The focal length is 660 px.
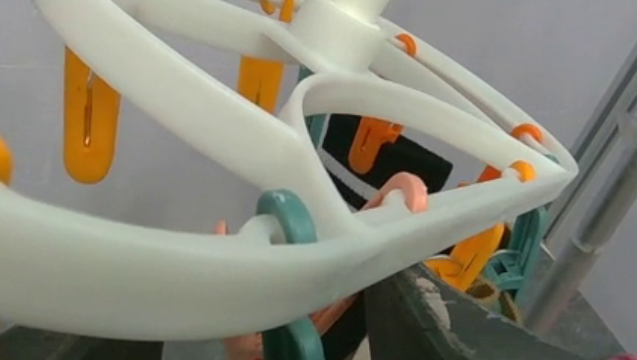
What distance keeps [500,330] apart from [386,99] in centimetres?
10.1

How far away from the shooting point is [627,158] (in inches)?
16.15

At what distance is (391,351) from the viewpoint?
11.2 centimetres

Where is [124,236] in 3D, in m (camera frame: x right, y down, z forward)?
(-0.023, 0.007, 0.077)

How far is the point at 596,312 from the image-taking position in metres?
0.84

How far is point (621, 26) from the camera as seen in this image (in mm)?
720

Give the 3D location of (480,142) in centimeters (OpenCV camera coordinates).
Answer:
(4.7, -1.1, 19.7)

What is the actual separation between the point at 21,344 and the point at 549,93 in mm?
741

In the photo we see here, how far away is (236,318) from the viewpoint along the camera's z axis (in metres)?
0.09

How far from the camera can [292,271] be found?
0.10 metres

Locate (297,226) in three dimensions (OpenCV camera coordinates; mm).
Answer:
(-4, 7, 105)

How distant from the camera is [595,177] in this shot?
32.30 inches

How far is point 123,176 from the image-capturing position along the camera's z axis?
2.029ft

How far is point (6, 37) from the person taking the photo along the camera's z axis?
0.49 metres

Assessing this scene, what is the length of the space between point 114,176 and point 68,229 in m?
0.57

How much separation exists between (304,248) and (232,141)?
28mm
